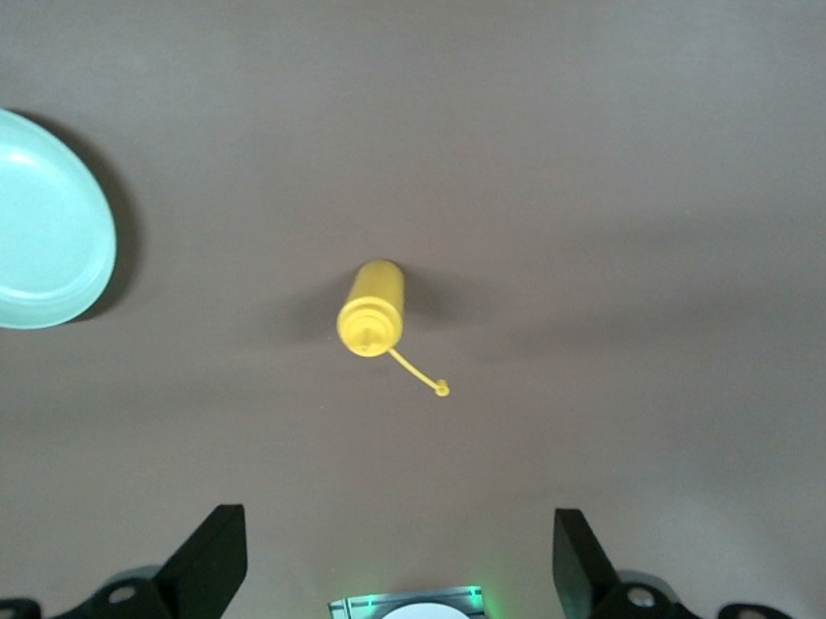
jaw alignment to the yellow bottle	left: 0.04 meters, up: 0.04 meters
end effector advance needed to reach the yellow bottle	0.22 meters
